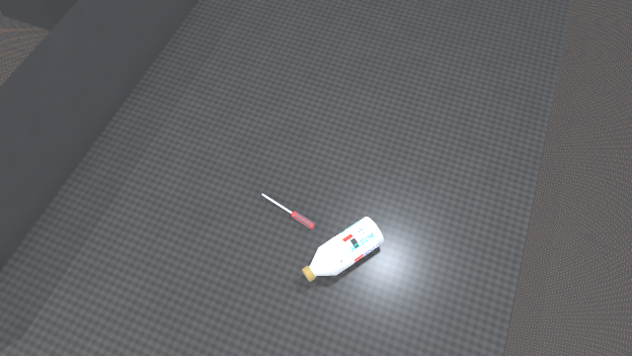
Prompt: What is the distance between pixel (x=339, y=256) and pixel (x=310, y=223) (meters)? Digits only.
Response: 0.118

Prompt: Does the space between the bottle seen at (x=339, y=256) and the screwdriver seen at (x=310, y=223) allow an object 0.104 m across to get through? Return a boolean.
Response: False

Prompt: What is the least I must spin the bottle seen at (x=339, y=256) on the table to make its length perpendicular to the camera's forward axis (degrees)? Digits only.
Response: 34

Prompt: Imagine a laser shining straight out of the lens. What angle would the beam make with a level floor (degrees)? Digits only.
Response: 62

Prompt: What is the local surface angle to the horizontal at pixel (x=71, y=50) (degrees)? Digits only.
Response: 90

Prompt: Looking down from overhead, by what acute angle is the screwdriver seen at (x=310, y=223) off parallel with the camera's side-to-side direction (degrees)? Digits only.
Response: 34

